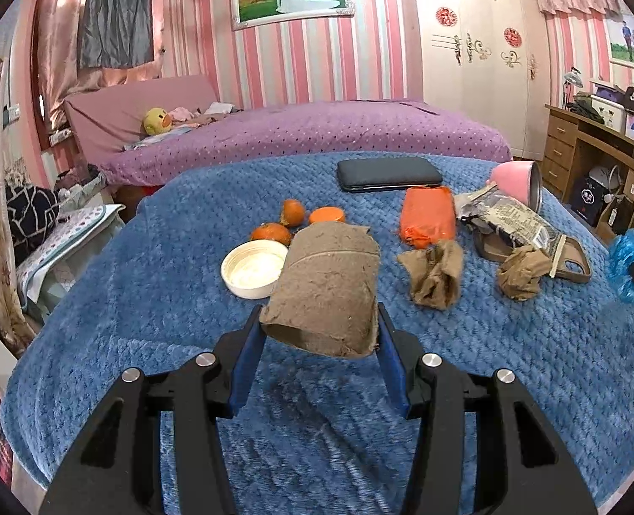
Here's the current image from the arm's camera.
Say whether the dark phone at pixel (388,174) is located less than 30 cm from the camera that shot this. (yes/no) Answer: no
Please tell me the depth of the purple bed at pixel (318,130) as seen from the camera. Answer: 94.6 cm
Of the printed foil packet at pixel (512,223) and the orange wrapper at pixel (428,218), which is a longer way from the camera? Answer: the orange wrapper
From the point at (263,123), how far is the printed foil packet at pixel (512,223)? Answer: 127.9 cm
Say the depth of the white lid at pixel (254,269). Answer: 22.3 cm
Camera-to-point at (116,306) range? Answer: 19.8 cm
